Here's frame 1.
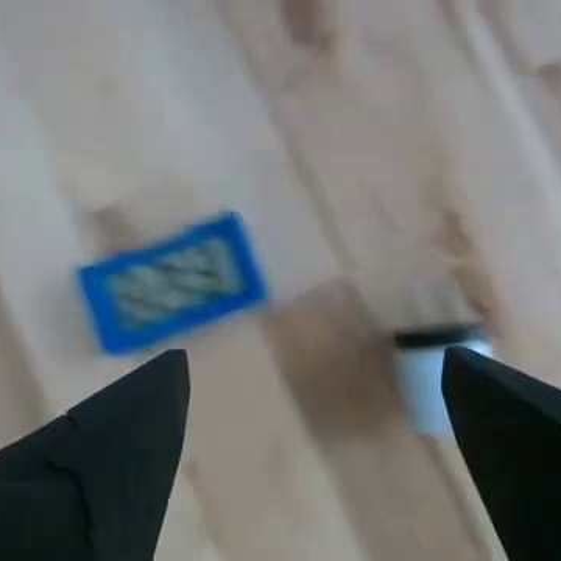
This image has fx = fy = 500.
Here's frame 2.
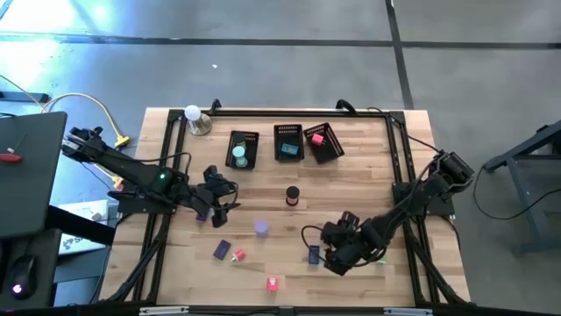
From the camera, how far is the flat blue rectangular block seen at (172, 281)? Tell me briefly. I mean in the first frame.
18.6 centimetres, roughly.

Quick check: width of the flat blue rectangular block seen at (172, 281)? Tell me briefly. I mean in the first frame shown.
Just about 3.4 centimetres.

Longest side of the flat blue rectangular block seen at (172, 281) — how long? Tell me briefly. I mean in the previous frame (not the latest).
6.4 centimetres, roughly.

